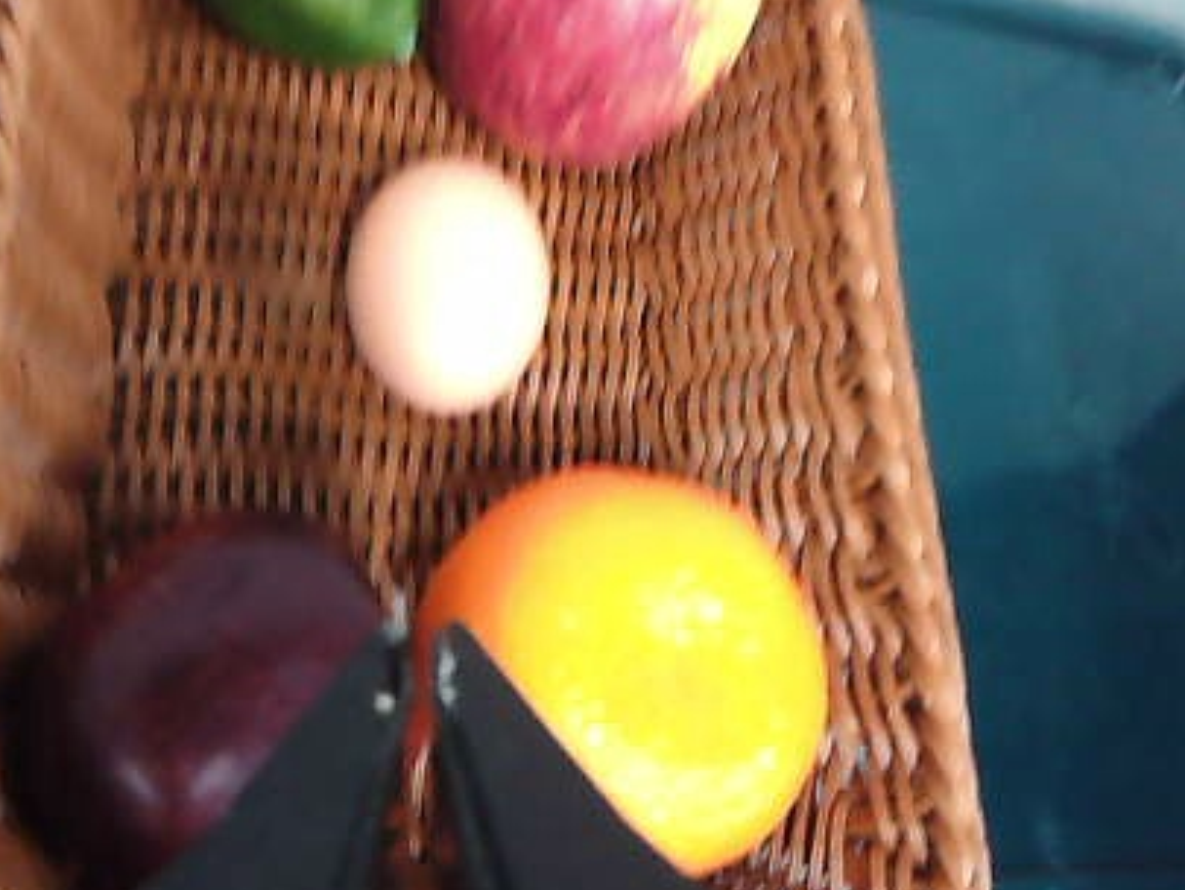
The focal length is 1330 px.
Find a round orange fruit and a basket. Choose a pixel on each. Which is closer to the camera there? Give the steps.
Round orange fruit: pixel (639, 610), depth ≈ 23.8 cm
Basket: pixel (138, 364), depth ≈ 28.4 cm
Compare the depths: 23.8 < 28.4
Closer to the camera: round orange fruit
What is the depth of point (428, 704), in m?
0.122
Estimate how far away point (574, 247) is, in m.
0.332
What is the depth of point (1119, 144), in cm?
42.3
